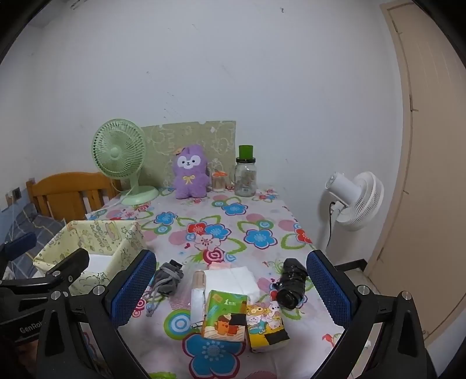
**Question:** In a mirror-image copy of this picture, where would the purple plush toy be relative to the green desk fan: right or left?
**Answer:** left

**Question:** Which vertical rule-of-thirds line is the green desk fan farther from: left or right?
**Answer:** right

